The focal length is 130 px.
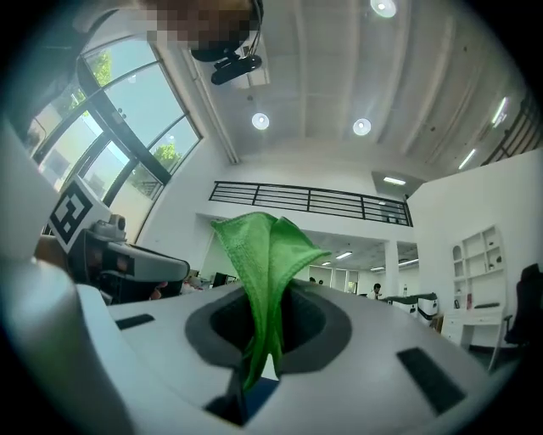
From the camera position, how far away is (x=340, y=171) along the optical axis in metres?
3.880

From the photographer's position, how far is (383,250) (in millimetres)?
3537

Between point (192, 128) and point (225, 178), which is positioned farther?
point (225, 178)

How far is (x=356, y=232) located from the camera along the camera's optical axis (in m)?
2.751

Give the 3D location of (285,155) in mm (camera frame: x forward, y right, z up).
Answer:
(4392, 521, 2197)

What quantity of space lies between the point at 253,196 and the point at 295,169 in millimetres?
1705

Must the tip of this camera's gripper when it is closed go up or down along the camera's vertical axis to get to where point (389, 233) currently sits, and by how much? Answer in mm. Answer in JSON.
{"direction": "down", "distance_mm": 411}

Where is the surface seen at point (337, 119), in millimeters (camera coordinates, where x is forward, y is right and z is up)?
(3593, 2334, 3389)

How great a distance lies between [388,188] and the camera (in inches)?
182.74

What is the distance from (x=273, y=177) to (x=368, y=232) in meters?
3.169

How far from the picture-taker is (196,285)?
3.142 metres

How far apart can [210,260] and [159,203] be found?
116.56 inches

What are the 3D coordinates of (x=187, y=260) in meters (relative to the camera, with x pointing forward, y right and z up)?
(3.421, -2.575, -1.398)

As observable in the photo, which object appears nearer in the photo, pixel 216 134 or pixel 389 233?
pixel 389 233

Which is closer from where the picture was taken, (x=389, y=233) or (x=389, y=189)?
(x=389, y=233)

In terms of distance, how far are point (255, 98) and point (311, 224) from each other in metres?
4.324

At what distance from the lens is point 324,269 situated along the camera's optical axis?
6.864 meters

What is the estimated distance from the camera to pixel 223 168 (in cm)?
450.7

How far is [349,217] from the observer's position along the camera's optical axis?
9.928ft

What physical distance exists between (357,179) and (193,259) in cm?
598.3

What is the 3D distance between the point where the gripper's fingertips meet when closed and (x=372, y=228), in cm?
366.9

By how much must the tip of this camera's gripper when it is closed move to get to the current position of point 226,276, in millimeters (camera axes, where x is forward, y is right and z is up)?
(4920, -1898, -2587)

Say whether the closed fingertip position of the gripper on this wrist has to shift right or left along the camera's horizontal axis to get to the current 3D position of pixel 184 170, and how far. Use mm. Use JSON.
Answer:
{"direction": "left", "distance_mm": 2313}

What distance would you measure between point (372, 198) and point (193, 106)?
589.1 centimetres

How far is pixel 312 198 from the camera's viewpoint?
3557 millimetres
